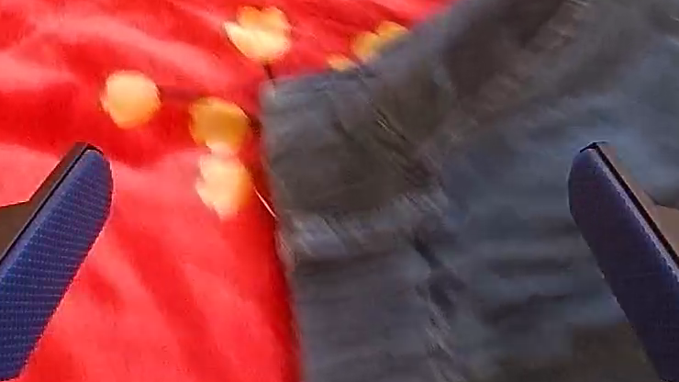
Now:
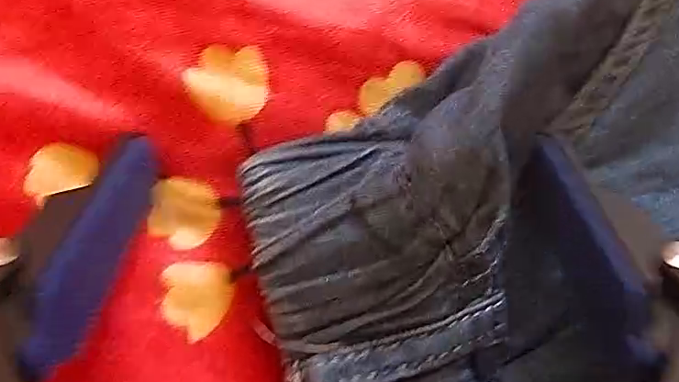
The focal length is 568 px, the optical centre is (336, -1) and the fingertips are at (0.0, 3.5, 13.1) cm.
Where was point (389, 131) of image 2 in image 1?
[368, 70]
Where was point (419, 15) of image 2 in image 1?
out of view
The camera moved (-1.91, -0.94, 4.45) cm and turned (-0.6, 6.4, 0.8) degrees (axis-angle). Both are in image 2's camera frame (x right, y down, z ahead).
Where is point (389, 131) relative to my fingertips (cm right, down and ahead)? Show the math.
Same point in image 1: (368, 70)
Lens distortion: small
With the camera's turn undone = (368, 70) rotated by (0.6, -6.4, -0.8) degrees = (305, 64)
Disparity in x = 305 - 389 = -84 px
Pixels from centre = 305 - 336 = -31 px
Depth = (focal length * move right - pixels from centre * move ahead) / disparity = (568 * (-1.91) - (-31) * 4.45) / (-84) = (-1084.88 - (-137.95)) / (-84) = -946.93 / (-84) = 11.3 cm
Right of the camera = (x - centre x) * depth / focal length = (389 - 336) * 11.3 / 568 = 1.1 cm
Down from the camera = (y - centre y) * depth / focal length = (131 - (-1)) * 11.3 / 568 = 2.6 cm
From the fingertips = (right, down, depth) - fingertips = (1.1, 2.6, 11.3) - (0.0, 3.5, 13.1) = (1.1, -0.9, -1.8) cm
Would the fingertips close on that exact spot? maybe
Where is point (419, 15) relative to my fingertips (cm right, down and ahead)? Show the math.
Same point in image 1: out of view, so can't triangulate
Estimated depth ~ 14.7 cm
Right of the camera = (x - centre x) * depth / focal length = (419 - 336) * 14.7 / 568 = 2.1 cm
Down from the camera = (y - centre y) * depth / focal length = (15 - (-1)) * 14.7 / 568 = 0.4 cm
From the fingertips = (right, down, depth) - fingertips = (2.1, 0.4, 14.7) - (0.0, 3.5, 13.1) = (2.1, -3.1, 1.6) cm
Would the fingertips close on that exact spot? no
